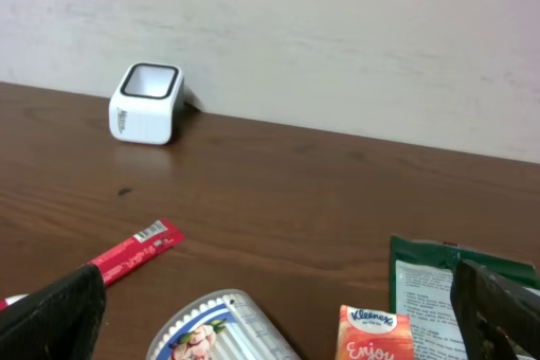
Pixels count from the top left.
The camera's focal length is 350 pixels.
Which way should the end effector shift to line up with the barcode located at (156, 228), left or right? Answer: left
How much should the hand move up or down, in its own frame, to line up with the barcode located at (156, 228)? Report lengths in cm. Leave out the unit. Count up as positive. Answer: -12.4
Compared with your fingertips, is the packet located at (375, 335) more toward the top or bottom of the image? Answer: bottom
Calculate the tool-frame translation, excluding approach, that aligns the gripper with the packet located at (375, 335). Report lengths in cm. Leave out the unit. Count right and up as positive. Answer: 7.1, -13.3
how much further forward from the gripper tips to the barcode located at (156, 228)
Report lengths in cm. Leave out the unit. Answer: 21.1
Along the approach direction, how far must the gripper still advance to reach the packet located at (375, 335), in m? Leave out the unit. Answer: 0.097
